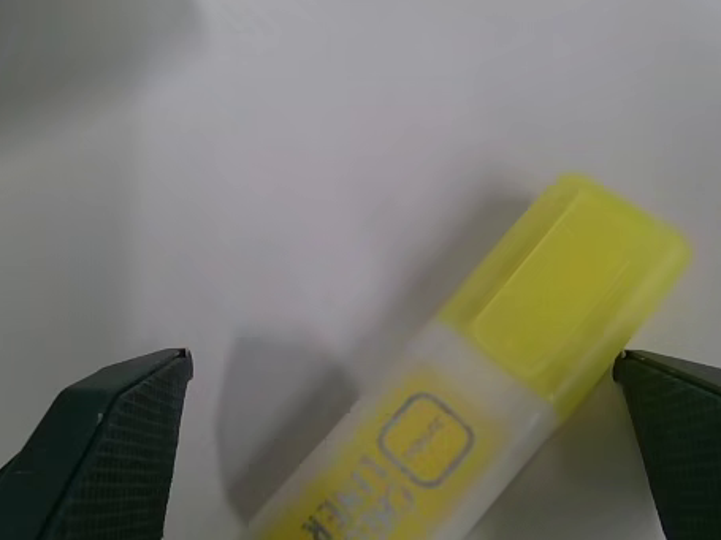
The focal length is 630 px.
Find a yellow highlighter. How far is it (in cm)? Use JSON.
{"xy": [384, 501], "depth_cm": 8.6}
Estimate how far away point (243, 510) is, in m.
0.105
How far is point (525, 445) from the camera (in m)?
0.088
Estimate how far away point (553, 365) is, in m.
0.091
